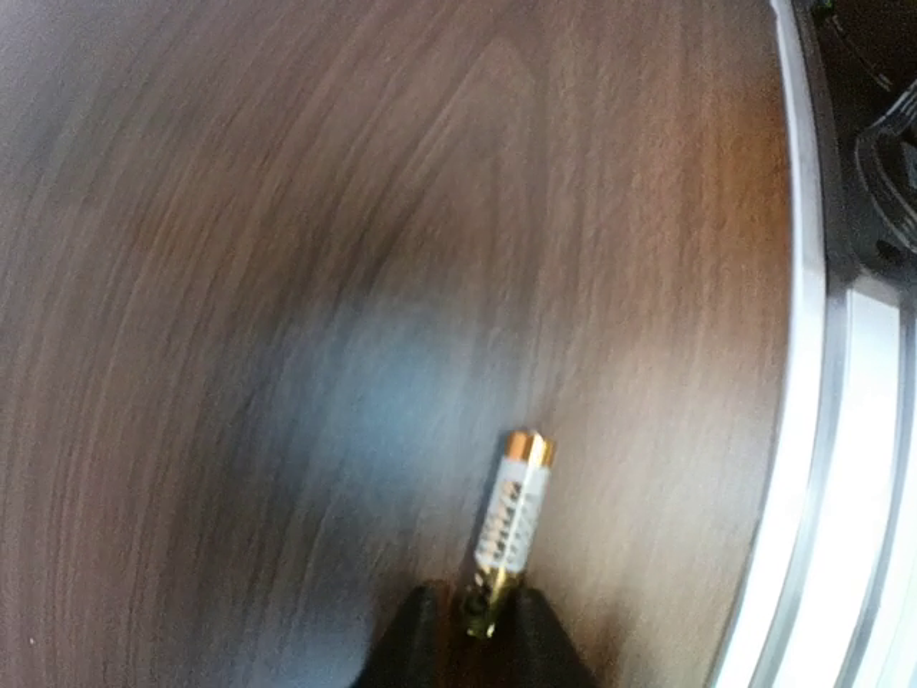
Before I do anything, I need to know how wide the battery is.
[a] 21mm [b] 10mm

[b] 10mm

